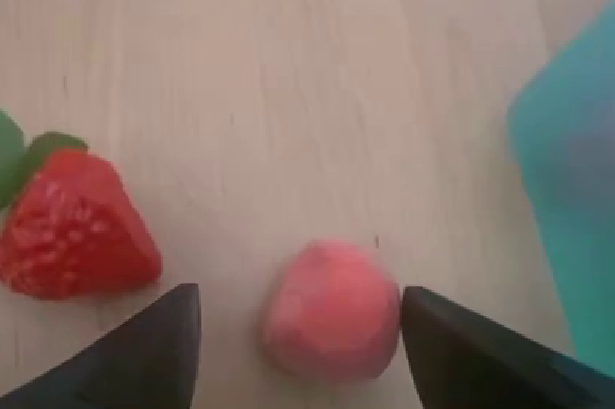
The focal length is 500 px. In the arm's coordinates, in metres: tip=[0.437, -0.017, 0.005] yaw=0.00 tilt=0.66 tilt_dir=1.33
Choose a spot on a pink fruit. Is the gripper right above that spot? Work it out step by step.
Pink fruit: at (332, 317)
Going straight down, the gripper lands at: (300, 322)
Error right in the picture: about 0.005 m
Error up in the picture: about 0.001 m
Picture right, in the arm's axes = (cos(yaw), sin(yaw)) = (cos(0.00), sin(0.00)) = (1.000, 0.000)
Picture up, in the arm's axes = (-sin(yaw), cos(yaw)) = (0.000, 1.000)
Move = error right * picture right + error up * picture up = 0.005 * (1.000, 0.000) + 0.001 * (0.000, 1.000) = (0.005, 0.001) m
Goal = tip + move = (0.437, -0.017) + (0.005, 0.001) = (0.442, -0.016) m
Distance to move = sqrt(0.005^2 + 0.001^2) = 0.005 m
Lined up (within 0.02 m)? 0.005 < 0.02, so yes
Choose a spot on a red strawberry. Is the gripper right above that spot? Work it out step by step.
Red strawberry: at (75, 248)
Going straight down, the gripper lands at: (300, 322)
Error right in the picture: about -0.047 m
Error up in the picture: about 0.011 m
Picture right, in the arm's axes = (cos(yaw), sin(yaw)) = (cos(0.00), sin(0.00)) = (1.000, 0.000)
Picture up, in the arm's axes = (-sin(yaw), cos(yaw)) = (0.000, 1.000)
Move = error right * picture right + error up * picture up = -0.047 * (1.000, 0.000) + 0.011 * (0.000, 1.000) = (-0.047, 0.011) m
Goal = tip + move = (0.437, -0.017) + (-0.047, 0.011) = (0.390, -0.006) m
Distance to move = sqrt((-0.047)^2 + 0.011^2) = 0.048 m
Lined up (within 0.02 m)? 0.048 >= 0.02, so no
